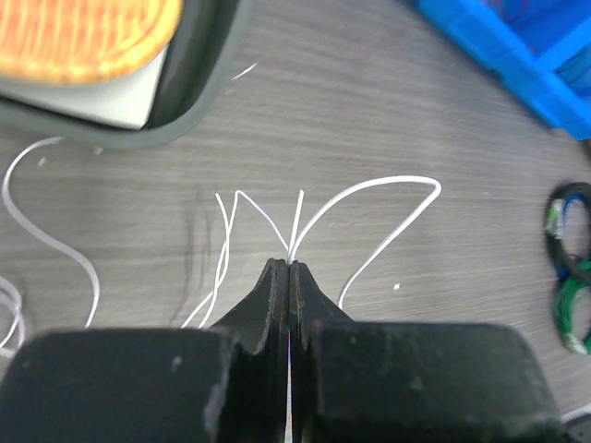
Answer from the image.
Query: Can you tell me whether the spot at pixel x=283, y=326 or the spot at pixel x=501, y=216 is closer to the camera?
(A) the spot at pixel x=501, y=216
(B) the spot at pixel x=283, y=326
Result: B
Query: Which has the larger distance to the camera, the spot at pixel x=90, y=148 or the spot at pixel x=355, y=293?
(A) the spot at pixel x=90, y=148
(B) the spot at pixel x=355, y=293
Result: B
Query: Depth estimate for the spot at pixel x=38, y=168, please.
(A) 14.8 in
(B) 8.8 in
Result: B
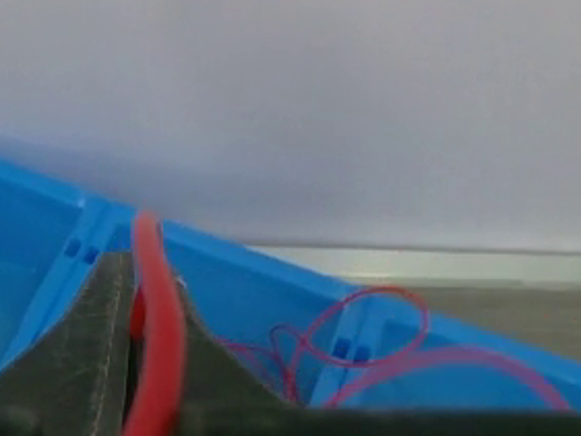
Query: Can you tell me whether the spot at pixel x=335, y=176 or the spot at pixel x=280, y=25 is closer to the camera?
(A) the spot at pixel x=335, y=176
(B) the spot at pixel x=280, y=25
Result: B
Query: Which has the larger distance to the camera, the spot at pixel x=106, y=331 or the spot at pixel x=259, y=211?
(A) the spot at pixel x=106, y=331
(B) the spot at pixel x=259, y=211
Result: B
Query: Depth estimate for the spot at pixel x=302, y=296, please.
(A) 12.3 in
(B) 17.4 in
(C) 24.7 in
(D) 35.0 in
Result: B
